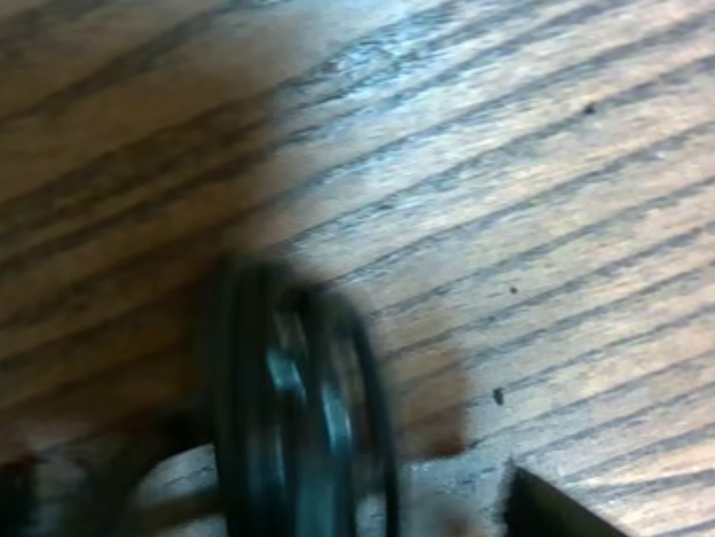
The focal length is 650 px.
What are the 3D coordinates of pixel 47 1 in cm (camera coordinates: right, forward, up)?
(-3.8, 7.5, 3.3)

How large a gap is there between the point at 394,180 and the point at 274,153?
0.68 inches

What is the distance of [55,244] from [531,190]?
67 mm

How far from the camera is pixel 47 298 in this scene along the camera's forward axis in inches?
3.34

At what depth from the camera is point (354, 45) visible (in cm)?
8.6

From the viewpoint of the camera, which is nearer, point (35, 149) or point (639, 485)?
point (35, 149)

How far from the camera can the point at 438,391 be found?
4.12 inches

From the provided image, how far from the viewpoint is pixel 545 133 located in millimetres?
97

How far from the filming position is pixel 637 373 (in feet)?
0.37

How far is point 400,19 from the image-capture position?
8.7 cm

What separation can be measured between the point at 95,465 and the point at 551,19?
0.09m

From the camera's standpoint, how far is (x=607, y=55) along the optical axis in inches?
3.76

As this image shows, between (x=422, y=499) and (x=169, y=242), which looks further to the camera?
(x=422, y=499)

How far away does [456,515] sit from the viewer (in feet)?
0.37

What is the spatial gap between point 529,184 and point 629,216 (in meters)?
0.02

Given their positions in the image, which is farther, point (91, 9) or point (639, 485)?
point (639, 485)

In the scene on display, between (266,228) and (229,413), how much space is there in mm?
26

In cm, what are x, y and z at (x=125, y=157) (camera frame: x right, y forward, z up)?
(-3.0, 8.2, 1.4)

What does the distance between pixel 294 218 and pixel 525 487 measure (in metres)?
0.05

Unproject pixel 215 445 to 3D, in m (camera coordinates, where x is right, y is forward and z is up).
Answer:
(-0.021, 0.094, -0.026)

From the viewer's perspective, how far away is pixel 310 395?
0.09 meters

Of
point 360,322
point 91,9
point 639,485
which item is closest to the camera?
point 91,9

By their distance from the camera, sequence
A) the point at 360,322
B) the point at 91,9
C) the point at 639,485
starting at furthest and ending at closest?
the point at 639,485
the point at 360,322
the point at 91,9
